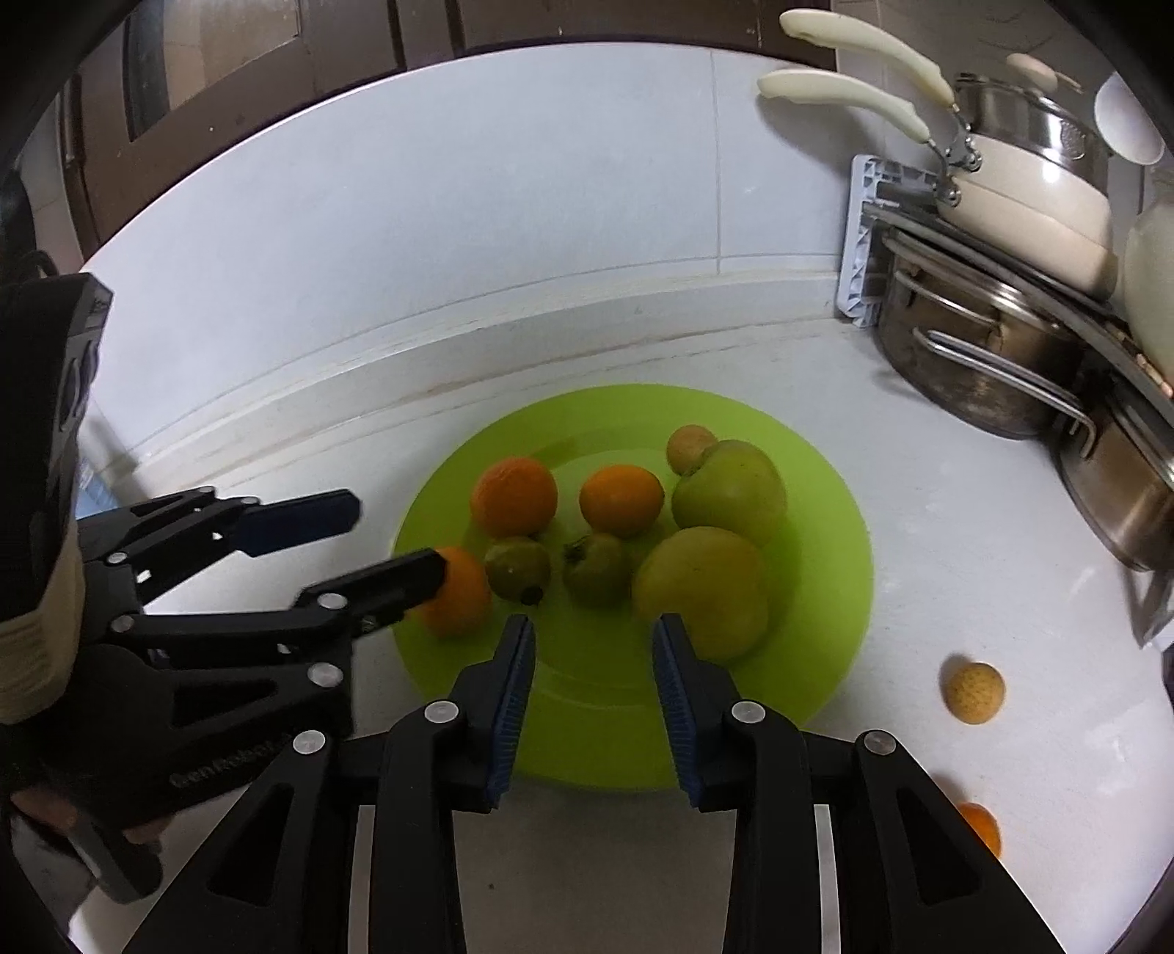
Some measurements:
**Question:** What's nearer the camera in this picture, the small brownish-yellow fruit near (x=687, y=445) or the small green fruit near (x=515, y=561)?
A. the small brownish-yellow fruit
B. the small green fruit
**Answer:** B. the small green fruit

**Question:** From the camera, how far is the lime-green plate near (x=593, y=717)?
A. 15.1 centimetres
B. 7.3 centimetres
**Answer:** A. 15.1 centimetres

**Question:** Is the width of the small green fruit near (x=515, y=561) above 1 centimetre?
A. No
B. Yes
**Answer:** B. Yes

